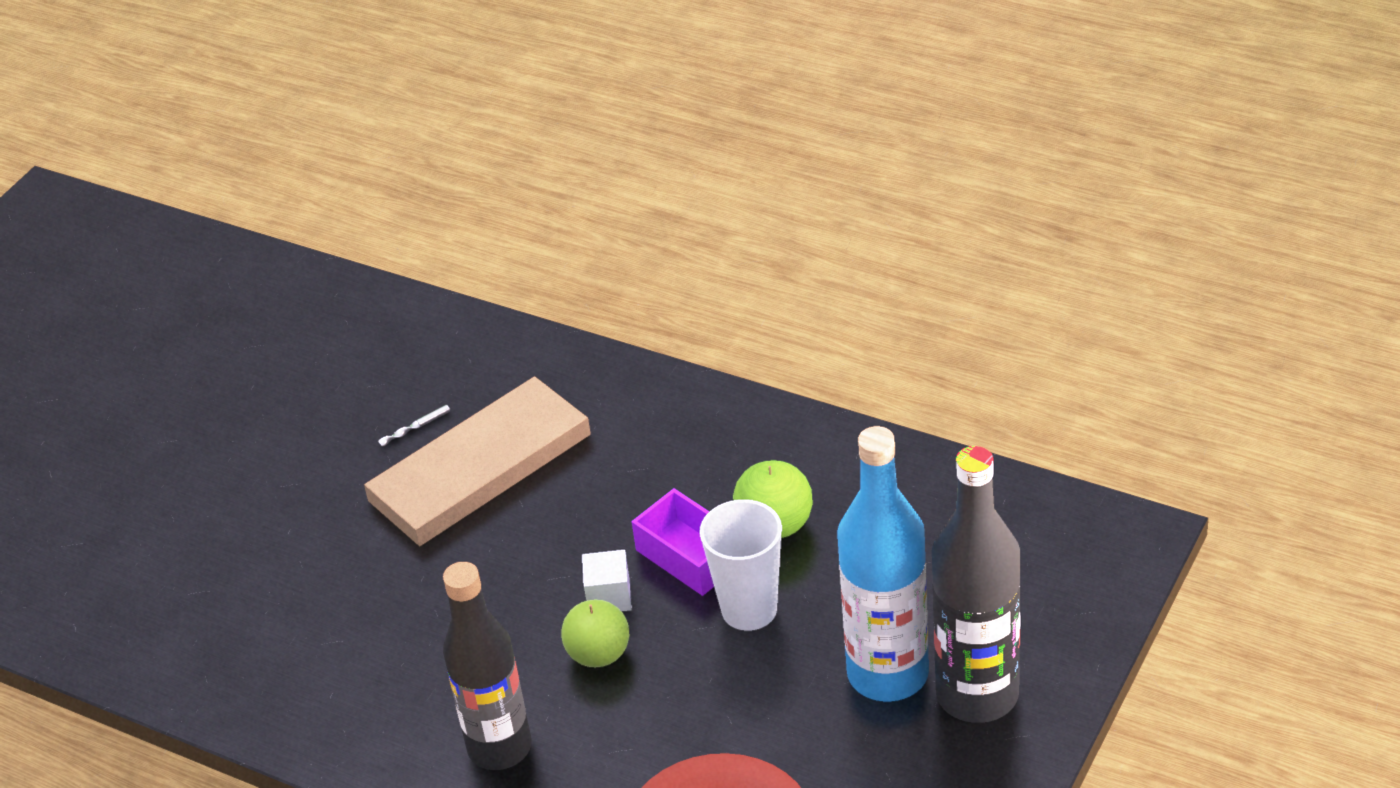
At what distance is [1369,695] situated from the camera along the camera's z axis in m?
3.145

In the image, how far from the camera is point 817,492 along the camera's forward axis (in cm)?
244.8

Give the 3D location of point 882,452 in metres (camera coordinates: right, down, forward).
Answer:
(0.153, 0.049, 2.060)

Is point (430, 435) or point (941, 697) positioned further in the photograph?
point (430, 435)

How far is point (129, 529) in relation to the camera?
8.177 feet

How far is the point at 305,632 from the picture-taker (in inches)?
93.35

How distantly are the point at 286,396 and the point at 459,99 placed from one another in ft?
5.575

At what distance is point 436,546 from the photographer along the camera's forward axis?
2439 mm

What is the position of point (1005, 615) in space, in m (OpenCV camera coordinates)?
(0.265, 0.192, 2.133)

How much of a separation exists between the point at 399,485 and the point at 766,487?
1.249 ft

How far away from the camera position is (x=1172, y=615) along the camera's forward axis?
128.68 inches

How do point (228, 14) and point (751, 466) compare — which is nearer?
point (751, 466)

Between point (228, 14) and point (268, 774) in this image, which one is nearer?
point (268, 774)

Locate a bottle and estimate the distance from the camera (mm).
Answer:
(883, 579), 2134 mm

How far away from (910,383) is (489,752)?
154.3 cm

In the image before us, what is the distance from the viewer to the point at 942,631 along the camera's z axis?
2.161m

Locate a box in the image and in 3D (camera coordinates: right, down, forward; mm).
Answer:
(477, 460), at (-225, 67, 2485)

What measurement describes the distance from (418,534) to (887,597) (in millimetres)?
524

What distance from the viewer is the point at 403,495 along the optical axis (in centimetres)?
245.8
